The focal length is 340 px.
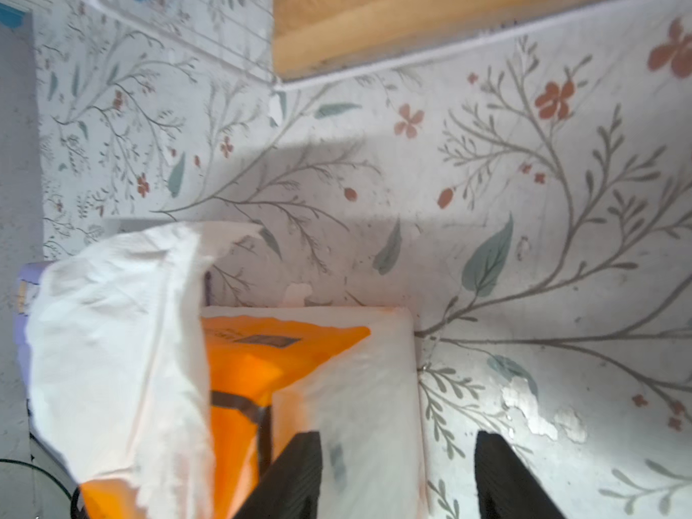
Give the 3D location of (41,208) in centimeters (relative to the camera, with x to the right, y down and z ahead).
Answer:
(-40.3, -6.3, 52.4)

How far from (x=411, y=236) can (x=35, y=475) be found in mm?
642

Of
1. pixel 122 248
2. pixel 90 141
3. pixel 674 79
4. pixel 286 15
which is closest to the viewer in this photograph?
pixel 674 79

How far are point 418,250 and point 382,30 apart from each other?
8.5 centimetres

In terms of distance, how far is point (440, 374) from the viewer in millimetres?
141

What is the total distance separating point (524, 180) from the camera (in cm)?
11.7

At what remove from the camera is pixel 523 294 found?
0.119 meters

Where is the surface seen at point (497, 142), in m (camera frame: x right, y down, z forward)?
(0.058, -0.042, 0.123)

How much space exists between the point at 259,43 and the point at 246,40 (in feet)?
0.040

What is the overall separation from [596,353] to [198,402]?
0.416 feet

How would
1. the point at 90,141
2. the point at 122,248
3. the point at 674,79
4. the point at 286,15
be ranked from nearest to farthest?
1. the point at 674,79
2. the point at 122,248
3. the point at 286,15
4. the point at 90,141

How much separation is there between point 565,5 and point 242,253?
0.195 metres

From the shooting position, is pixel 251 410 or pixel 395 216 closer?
pixel 251 410

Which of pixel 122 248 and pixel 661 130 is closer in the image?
pixel 661 130

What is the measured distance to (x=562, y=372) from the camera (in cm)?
11.1

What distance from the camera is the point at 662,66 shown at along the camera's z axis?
0.090 meters

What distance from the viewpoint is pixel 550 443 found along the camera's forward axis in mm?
115

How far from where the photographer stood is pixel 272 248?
205mm

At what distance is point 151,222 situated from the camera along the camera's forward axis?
0.290 m

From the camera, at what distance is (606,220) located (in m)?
0.101

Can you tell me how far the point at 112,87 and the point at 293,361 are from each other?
0.323 meters

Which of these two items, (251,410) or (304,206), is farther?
(304,206)

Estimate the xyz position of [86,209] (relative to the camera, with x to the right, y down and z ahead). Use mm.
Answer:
(-245, -45, 368)
